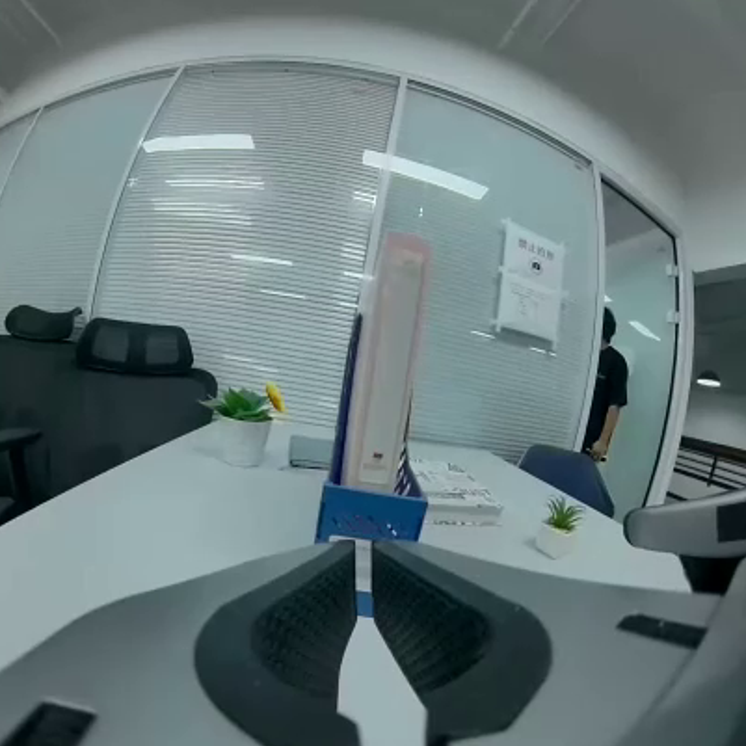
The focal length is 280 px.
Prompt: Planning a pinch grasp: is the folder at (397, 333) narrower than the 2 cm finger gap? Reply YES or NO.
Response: NO.

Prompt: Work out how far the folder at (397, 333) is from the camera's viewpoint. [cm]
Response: The camera is 19.4 cm from the folder at (397, 333).

